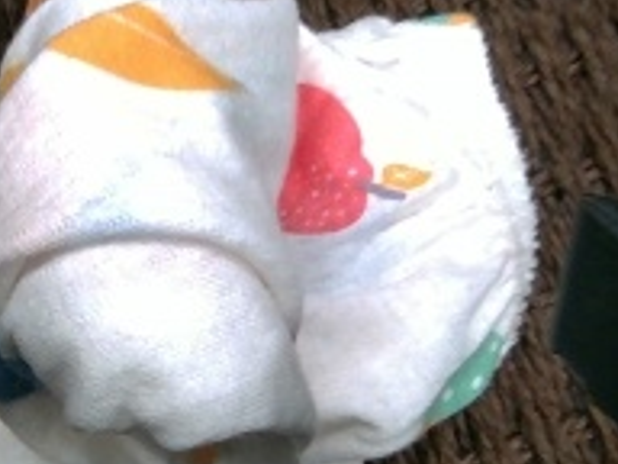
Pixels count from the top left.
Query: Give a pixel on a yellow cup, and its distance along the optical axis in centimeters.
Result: Yellow cup not visible.
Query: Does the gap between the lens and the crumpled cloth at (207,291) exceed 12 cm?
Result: No.
